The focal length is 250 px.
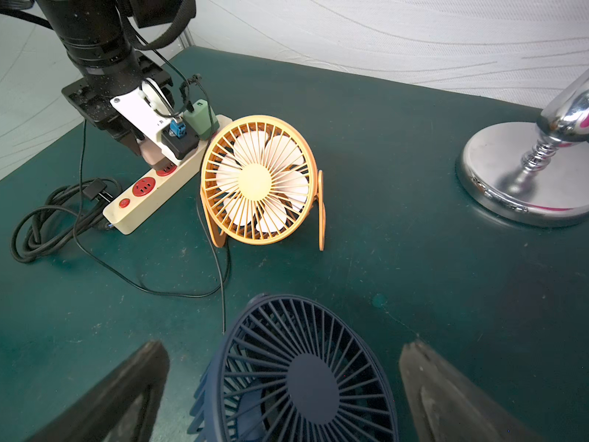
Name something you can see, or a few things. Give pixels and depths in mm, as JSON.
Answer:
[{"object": "navy blue fan", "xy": [300, 374], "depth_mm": 163}]

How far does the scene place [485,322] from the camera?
0.26m

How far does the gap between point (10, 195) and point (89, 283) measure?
1.101ft

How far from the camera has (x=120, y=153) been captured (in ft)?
1.60

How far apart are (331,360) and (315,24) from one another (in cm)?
57.2

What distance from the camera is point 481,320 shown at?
26.1 centimetres

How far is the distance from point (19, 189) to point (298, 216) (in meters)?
0.59

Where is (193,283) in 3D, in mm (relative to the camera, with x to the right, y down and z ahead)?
(-131, 74, 311)

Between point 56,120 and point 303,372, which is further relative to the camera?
point 56,120

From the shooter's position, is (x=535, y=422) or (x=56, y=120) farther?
(x=56, y=120)

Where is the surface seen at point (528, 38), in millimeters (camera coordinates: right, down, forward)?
(326, -239, 367)

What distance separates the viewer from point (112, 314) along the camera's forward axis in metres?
0.30

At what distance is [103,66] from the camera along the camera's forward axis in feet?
0.75

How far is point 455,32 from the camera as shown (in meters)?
0.40

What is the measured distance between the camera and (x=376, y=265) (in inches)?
11.92

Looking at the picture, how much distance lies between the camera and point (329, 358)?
18.3 cm

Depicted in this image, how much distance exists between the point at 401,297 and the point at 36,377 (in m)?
0.42

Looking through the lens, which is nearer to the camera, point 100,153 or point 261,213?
point 261,213
